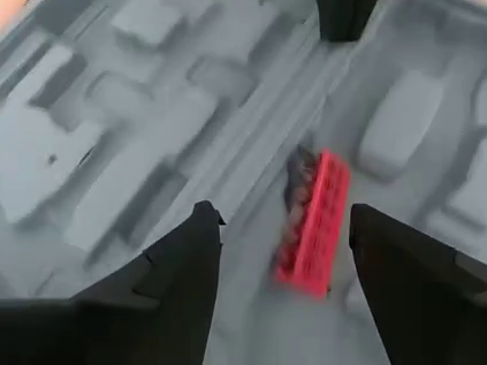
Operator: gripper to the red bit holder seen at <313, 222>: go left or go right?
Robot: right
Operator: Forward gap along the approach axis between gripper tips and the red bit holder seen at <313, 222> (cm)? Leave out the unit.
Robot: 2.1
